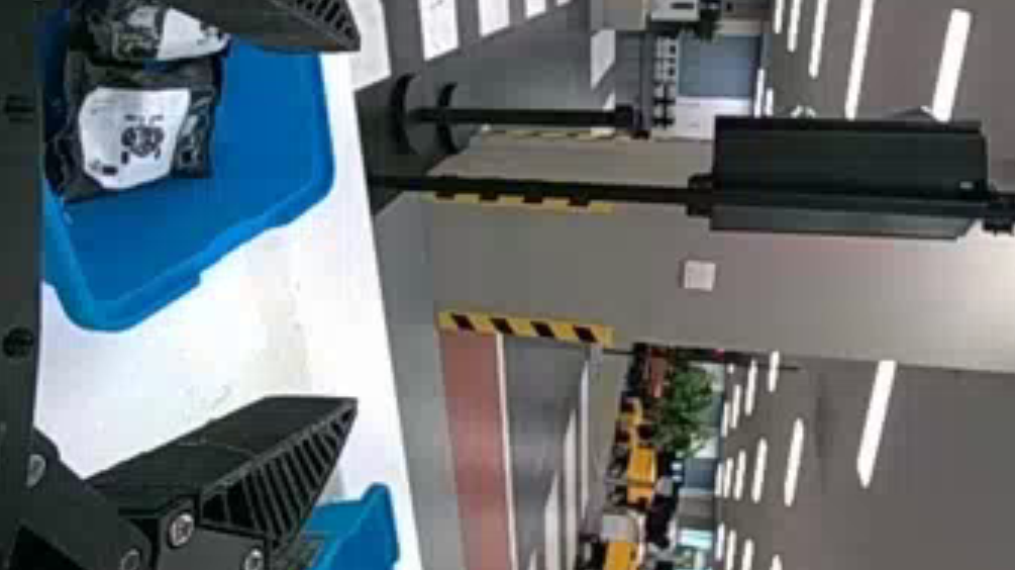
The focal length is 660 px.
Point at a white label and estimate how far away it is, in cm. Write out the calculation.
Location: (128, 119)
Edges: (134, 92), (134, 186)
Span in pixels = 186 - 92 = 94 px
Physical span ~ 5.6 cm
Distance from the camera = focal length * physical span / span in pixels = 660 * 5.6 / 94 = 39.3 cm
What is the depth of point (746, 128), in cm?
181.7
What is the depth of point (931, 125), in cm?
175.4
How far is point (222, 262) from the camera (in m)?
0.510
